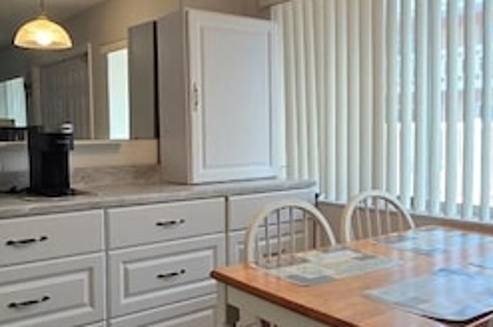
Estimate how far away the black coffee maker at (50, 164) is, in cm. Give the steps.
Endpoints: (50, 127), (51, 197)
Actual span ≈ 32.4 cm
Span in the image = √((51 − 50)² + (197 − 127)²) = 70 px
Focal length ≈ 500 px
Depth = focal length × actual span ÷ span in the image = 500 × 32.4 ÷ 70 = 231.4 cm
